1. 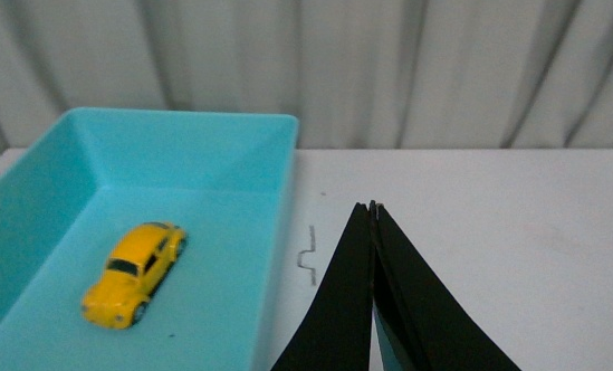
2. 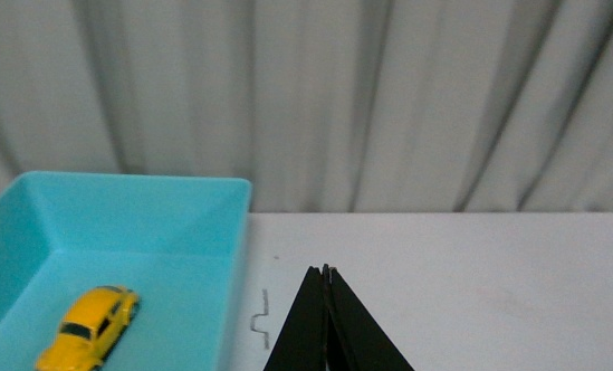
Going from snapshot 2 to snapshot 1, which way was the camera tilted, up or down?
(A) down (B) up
(A)
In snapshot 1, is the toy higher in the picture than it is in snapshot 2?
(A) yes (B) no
(A)
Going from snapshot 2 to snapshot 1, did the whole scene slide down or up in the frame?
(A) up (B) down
(A)
